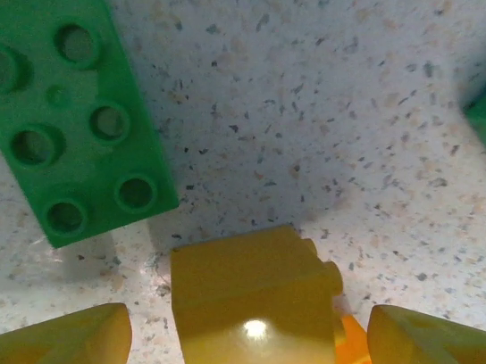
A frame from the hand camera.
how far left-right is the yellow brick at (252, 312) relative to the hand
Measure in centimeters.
right: 0.1 cm
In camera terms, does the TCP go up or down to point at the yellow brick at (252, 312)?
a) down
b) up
b
